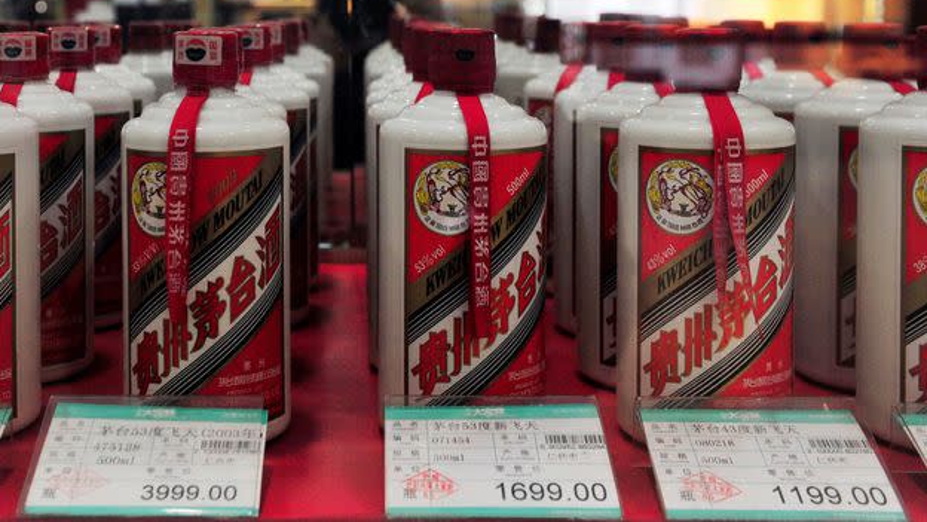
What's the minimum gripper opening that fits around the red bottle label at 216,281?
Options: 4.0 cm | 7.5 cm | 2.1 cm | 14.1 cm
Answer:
7.5 cm
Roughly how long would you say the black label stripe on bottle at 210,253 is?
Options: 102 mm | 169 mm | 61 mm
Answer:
102 mm
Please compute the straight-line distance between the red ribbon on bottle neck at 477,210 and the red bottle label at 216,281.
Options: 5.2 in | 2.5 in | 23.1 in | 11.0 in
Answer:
5.2 in
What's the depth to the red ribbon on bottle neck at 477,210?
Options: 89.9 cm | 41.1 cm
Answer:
89.9 cm
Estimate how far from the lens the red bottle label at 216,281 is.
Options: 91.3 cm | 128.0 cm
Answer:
91.3 cm
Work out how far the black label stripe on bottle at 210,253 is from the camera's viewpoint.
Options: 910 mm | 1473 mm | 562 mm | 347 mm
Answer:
910 mm
